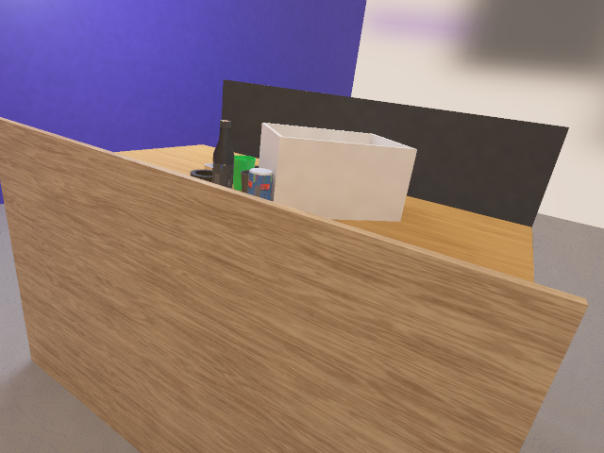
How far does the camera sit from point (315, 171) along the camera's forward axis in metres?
0.989

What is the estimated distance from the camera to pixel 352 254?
0.594 meters

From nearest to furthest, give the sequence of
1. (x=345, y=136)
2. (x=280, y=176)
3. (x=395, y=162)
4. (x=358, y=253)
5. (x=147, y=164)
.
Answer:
(x=358, y=253)
(x=147, y=164)
(x=280, y=176)
(x=395, y=162)
(x=345, y=136)

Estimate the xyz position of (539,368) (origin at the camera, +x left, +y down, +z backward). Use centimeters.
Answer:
(-31.9, 19.1, -49.1)

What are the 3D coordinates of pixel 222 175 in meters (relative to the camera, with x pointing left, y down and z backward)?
(0.227, -0.146, -1.038)

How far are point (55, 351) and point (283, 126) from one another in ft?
3.764

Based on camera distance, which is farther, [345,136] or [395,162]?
[345,136]

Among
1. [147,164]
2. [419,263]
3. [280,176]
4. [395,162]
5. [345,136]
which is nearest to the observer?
[419,263]

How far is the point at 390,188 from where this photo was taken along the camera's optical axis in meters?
1.066

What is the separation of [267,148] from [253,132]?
86.5cm

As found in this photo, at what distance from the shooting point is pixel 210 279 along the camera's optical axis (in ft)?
2.585

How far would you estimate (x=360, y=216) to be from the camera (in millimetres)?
1076

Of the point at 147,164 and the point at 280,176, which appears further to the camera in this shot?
the point at 280,176

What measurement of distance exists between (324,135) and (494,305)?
0.885 metres

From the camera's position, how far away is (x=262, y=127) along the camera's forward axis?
1183 millimetres

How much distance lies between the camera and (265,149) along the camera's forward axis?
1124 millimetres

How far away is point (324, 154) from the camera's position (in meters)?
0.976

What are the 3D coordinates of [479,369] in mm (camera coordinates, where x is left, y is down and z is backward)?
(-259, 209, -533)

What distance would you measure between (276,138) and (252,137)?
0.999 metres

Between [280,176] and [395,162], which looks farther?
[395,162]

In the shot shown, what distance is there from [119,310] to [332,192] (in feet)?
2.229

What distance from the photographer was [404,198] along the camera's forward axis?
42.95 inches

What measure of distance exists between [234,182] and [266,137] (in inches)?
7.71
